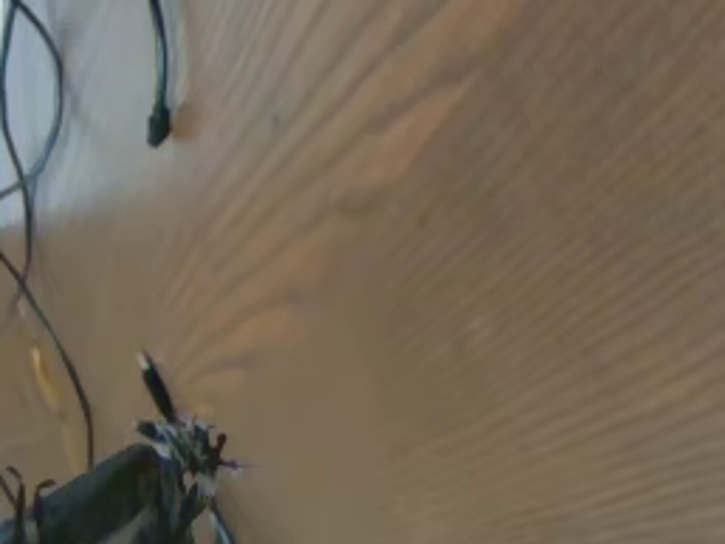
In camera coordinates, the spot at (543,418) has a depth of 26.4 centimeters.
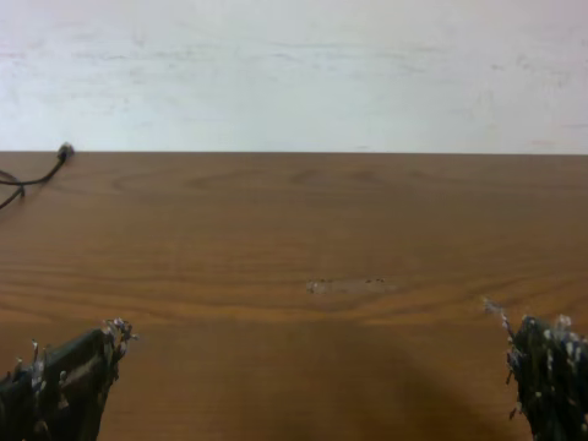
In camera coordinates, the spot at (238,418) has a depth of 25.5 centimeters.
